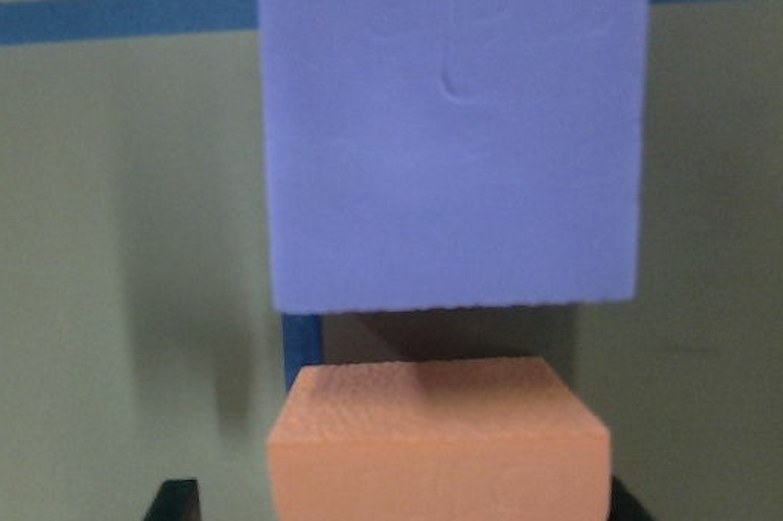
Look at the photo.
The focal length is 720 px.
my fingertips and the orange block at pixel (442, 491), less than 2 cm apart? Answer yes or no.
No
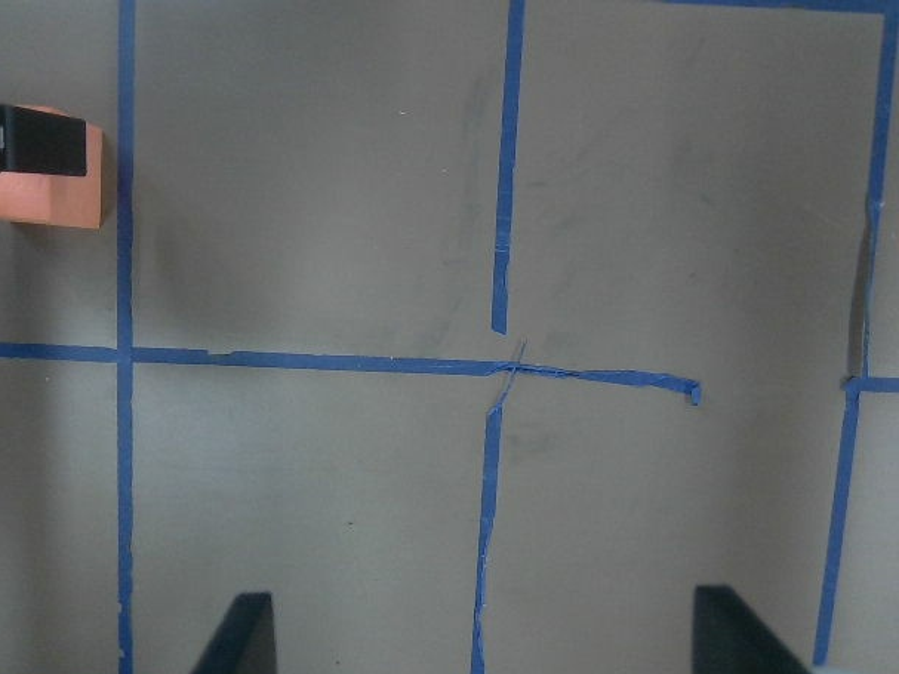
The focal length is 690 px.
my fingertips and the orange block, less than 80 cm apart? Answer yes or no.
Yes
